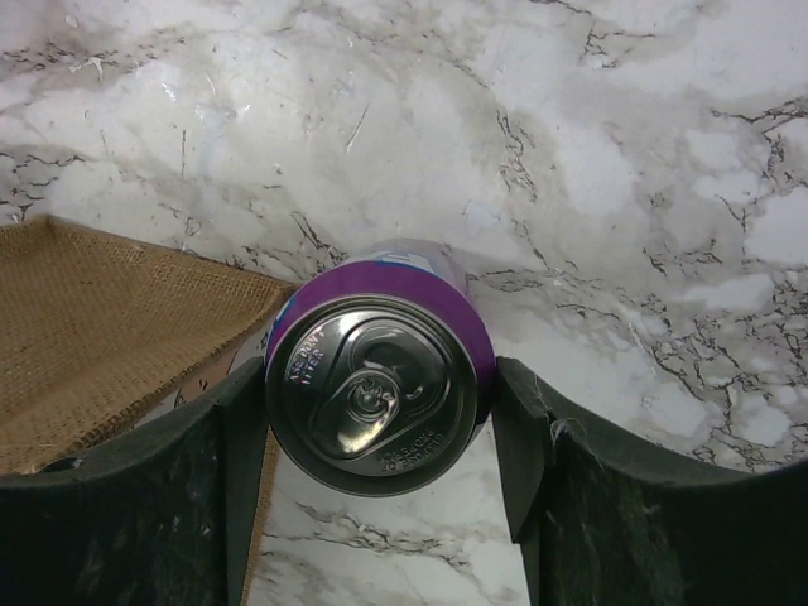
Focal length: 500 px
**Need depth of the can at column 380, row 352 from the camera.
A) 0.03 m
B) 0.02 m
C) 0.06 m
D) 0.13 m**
D

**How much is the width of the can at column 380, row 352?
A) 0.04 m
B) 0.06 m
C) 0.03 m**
B

